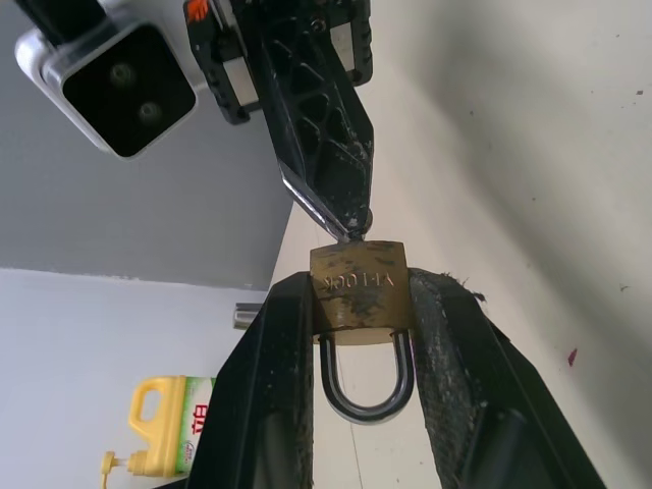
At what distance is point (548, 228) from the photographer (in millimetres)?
156

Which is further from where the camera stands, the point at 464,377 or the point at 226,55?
the point at 226,55

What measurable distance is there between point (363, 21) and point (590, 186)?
3.89 inches

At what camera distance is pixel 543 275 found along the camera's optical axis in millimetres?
155

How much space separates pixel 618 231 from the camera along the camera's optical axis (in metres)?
0.13

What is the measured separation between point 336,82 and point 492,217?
0.11 m

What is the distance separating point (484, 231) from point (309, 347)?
0.481ft

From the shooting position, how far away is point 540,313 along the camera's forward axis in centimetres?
15.5

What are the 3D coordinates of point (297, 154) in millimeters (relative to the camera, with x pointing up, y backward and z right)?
(26, -114, -8)

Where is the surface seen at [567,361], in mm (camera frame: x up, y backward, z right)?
(-41, -140, 86)

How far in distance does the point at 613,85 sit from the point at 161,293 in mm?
713

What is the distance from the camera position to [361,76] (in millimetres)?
156

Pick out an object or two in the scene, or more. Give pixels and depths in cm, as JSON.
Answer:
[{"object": "brass padlock", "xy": [359, 288], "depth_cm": 9.3}]

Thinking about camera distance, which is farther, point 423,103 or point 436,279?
point 423,103

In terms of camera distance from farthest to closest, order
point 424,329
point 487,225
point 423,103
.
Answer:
1. point 423,103
2. point 487,225
3. point 424,329

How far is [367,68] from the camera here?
0.506ft

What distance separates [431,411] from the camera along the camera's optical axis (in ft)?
0.26

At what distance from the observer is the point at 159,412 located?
505 millimetres
